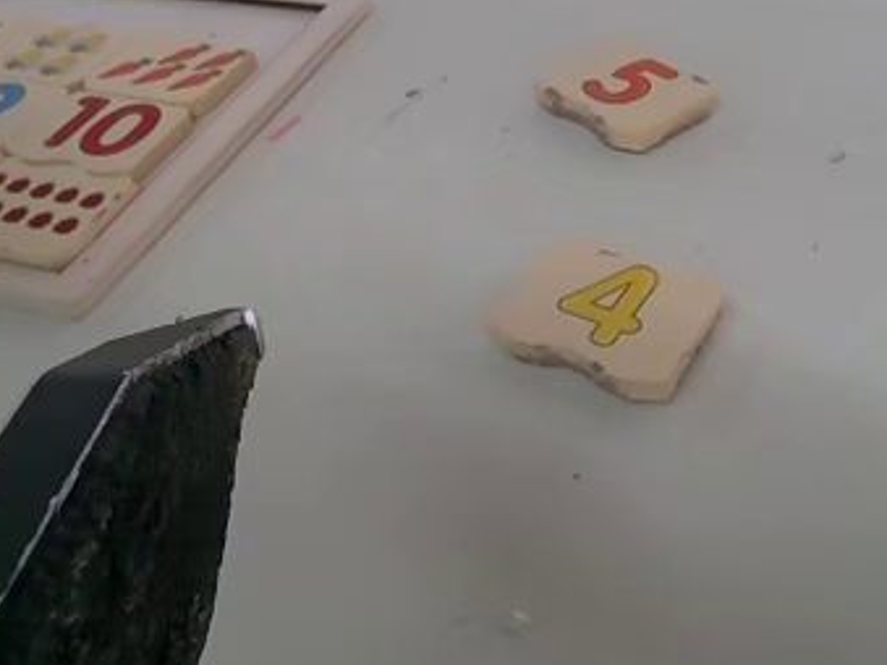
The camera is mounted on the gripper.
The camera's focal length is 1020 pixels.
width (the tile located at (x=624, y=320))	4 cm
